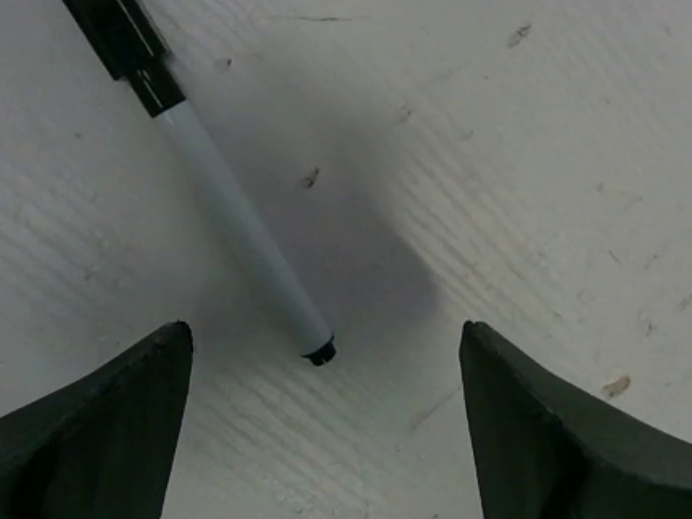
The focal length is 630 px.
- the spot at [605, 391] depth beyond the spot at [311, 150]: 2.7 centimetres.
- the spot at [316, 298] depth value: 16.2 centimetres.
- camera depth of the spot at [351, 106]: 15.0 centimetres.
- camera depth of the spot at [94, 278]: 15.4 centimetres.
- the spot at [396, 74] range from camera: 15.0 centimetres.
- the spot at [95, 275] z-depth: 15.4 centimetres.
